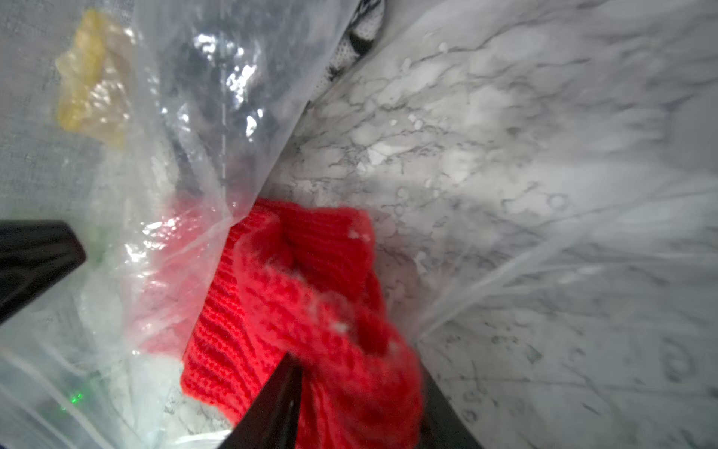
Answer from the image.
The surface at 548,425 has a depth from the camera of 82 millimeters.
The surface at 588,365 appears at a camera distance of 79 millimeters.
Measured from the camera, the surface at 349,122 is 146 millimeters away.
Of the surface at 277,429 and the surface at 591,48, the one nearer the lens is the surface at 277,429.
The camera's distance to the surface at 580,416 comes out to 78 millimeters.
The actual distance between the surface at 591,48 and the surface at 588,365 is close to 101 millimeters.
